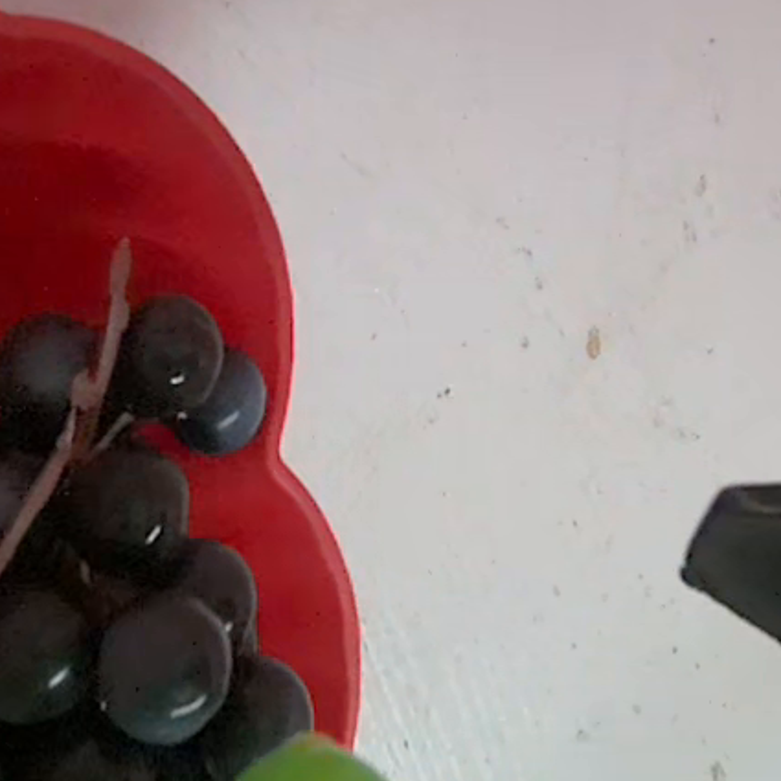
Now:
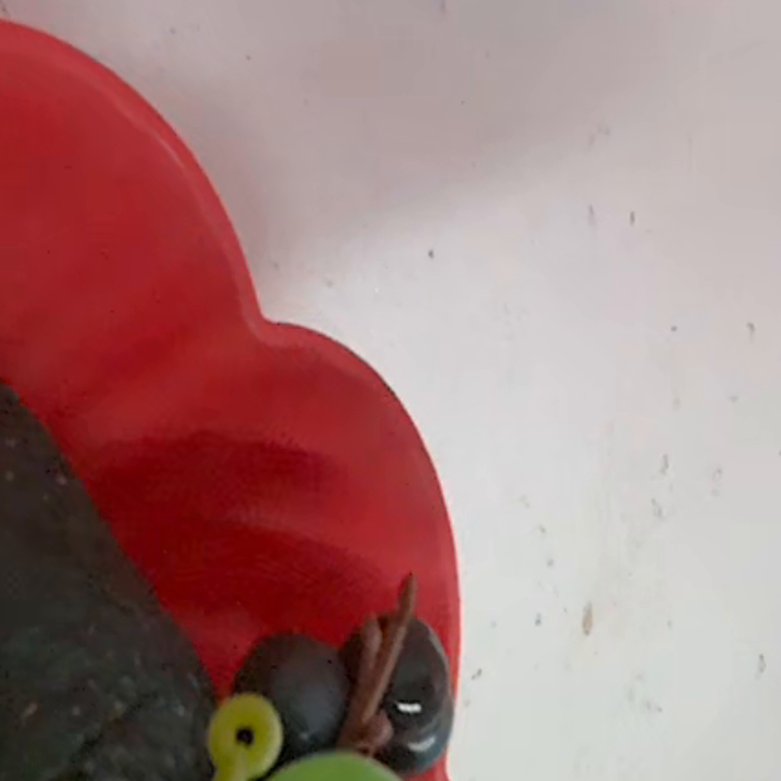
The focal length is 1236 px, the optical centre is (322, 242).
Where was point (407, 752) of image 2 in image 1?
[199, 427]
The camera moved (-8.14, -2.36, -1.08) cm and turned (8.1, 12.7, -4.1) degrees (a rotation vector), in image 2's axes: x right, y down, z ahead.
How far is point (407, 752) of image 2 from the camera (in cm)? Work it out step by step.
Match in image 1: (199, 427)
Lens distortion: small, but non-square pixels can throw off triangulation
Estimated depth ≈ 19.6 cm
